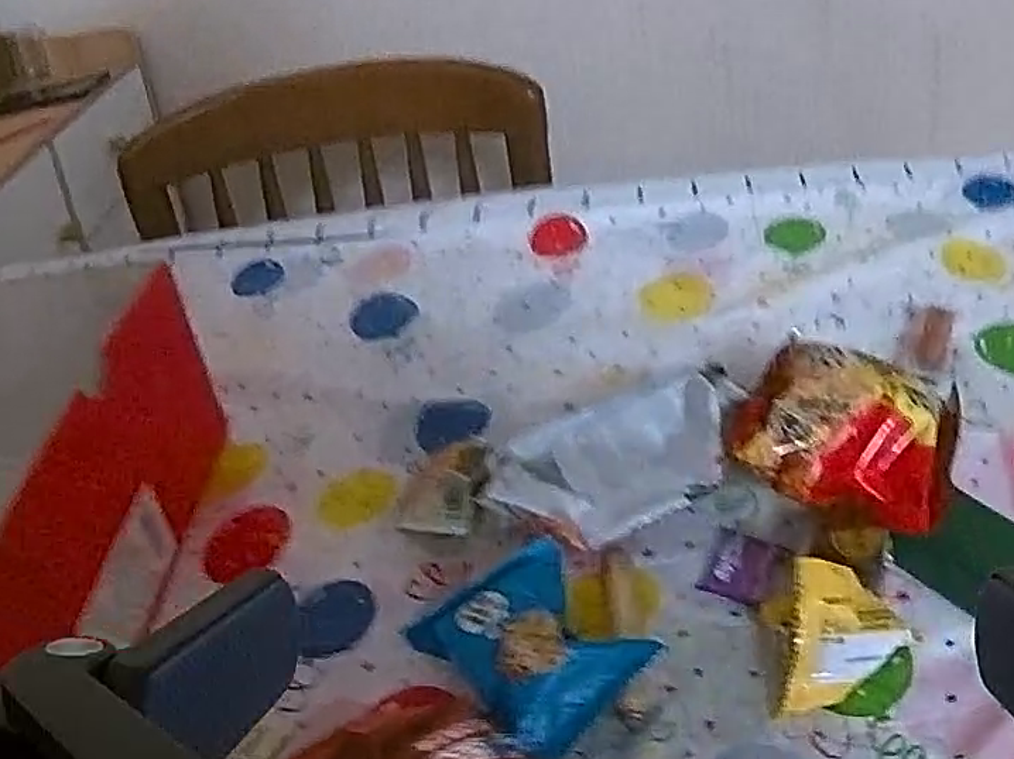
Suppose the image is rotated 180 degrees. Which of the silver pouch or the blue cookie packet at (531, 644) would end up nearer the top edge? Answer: The blue cookie packet.
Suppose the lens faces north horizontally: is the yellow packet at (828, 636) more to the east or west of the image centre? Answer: East.
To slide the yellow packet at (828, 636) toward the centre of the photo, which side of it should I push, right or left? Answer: Right.
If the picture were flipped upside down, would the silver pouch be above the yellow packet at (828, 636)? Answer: No.
